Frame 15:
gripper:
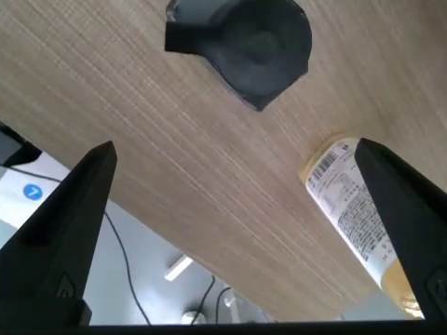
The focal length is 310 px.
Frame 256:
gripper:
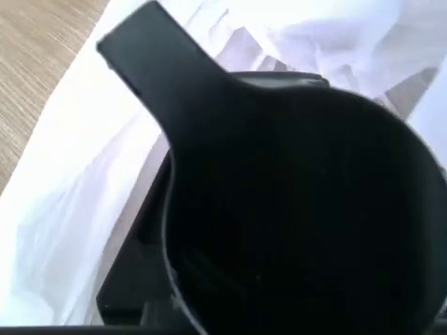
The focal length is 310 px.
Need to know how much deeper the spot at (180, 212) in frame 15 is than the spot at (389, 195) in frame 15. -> 17 centimetres farther.
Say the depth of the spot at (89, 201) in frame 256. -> Close to 22 centimetres.
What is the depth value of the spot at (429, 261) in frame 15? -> It's 9 centimetres away.
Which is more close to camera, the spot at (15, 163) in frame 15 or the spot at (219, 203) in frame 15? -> The spot at (219, 203) in frame 15, it seems.
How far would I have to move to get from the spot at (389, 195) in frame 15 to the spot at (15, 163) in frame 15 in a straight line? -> About 96 centimetres.
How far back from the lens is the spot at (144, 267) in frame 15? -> Approximately 132 centimetres.
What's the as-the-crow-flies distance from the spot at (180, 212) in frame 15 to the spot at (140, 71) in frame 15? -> Around 13 centimetres, point to point.
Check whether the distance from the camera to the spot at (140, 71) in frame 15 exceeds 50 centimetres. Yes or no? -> no
